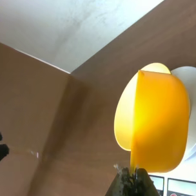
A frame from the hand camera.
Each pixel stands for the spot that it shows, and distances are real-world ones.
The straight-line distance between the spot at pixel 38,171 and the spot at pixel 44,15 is 59.7 centimeters.
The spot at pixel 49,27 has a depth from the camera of 78.7 centimeters.
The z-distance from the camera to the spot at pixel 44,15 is 72.9 centimeters.
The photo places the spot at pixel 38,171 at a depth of 89.4 centimeters.
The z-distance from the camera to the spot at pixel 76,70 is 101.7 centimeters.
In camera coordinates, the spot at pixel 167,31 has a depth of 44.1 centimeters.
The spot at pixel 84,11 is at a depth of 65.2 centimeters.
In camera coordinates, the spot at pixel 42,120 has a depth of 99.6 centimeters.
